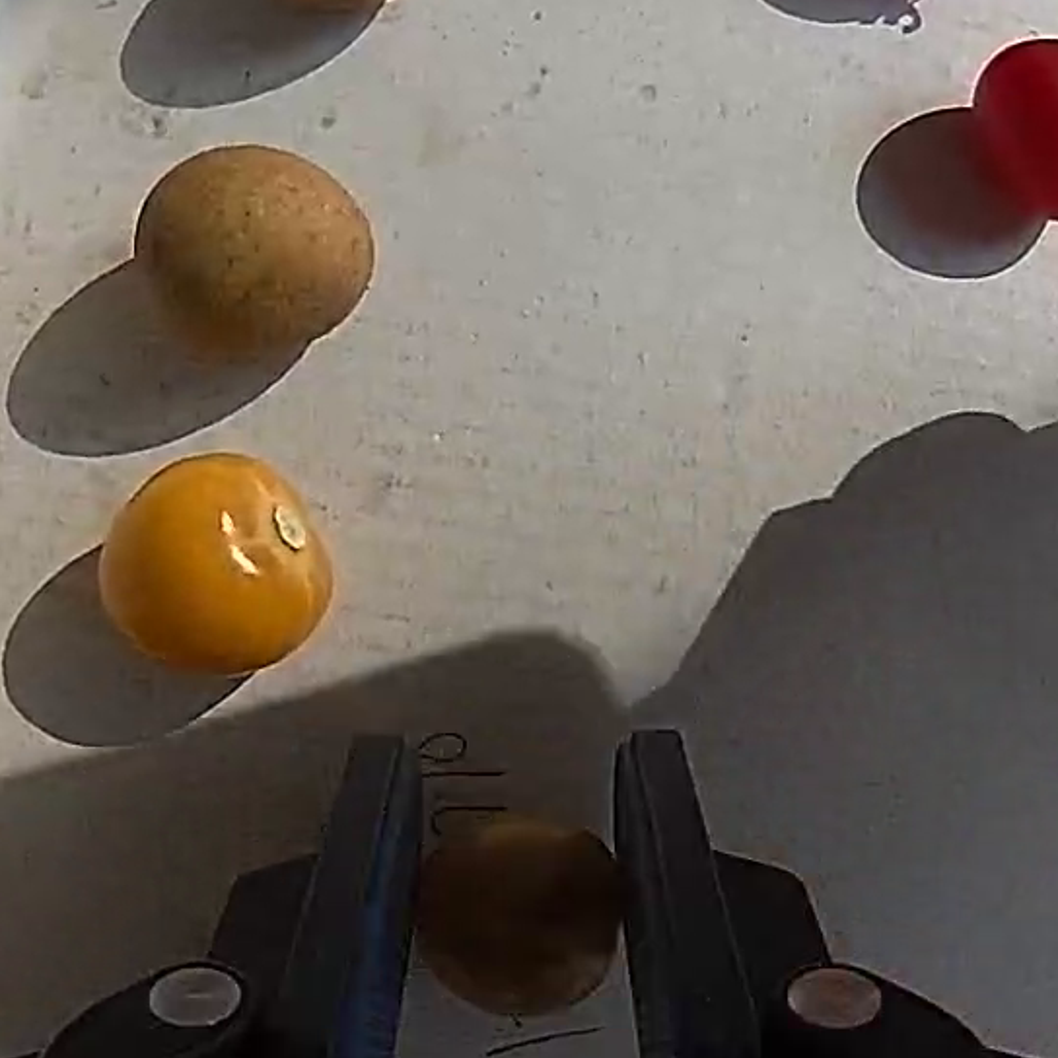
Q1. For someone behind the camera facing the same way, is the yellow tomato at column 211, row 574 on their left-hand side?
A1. yes

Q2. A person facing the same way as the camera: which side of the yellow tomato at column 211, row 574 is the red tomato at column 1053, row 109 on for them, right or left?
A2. right

